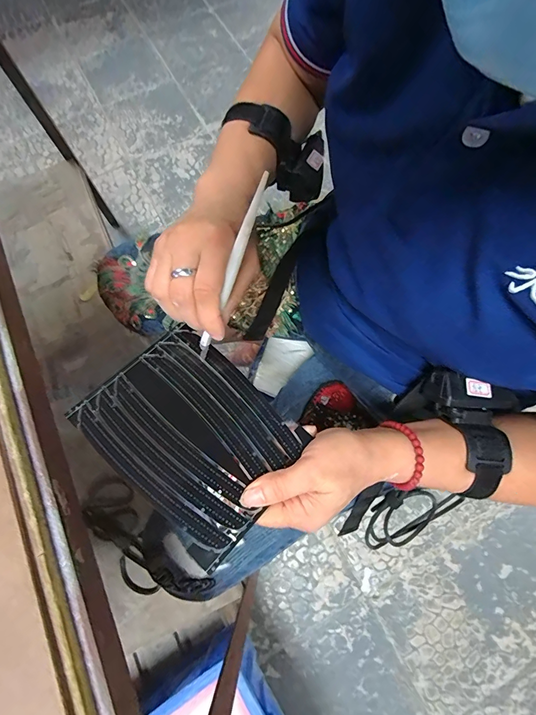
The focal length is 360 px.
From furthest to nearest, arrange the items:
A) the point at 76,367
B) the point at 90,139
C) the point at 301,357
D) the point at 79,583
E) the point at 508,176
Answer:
the point at 90,139 > the point at 76,367 > the point at 301,357 > the point at 79,583 > the point at 508,176

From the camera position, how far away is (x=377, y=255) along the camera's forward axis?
26.2 cm

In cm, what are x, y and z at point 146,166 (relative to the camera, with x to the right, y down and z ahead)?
(-41.2, -64.7, 121.7)

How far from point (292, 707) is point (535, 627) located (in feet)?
1.98

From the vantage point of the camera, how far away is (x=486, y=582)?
880 millimetres

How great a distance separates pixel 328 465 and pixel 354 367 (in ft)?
0.55

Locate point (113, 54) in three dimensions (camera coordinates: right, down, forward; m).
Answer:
(-0.571, -1.122, 1.330)

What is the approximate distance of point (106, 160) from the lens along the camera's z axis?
1.22 m

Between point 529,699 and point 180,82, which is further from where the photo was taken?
point 180,82

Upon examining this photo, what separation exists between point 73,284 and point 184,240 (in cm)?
70.3

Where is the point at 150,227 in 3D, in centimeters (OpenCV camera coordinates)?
(-38.0, -42.1, 116.6)

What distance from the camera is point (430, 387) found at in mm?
320

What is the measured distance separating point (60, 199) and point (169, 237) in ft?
2.70

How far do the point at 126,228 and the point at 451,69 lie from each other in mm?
1153

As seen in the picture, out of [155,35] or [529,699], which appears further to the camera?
[155,35]

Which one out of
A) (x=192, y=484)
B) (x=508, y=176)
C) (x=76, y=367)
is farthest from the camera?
(x=76, y=367)

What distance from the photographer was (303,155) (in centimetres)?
34.8

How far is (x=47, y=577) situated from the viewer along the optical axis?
0.685 ft

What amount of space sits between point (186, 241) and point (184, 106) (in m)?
1.32

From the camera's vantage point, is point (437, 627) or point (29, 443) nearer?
point (29, 443)

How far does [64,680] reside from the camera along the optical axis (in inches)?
7.48

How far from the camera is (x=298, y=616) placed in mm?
855

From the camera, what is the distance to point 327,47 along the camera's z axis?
0.29 m
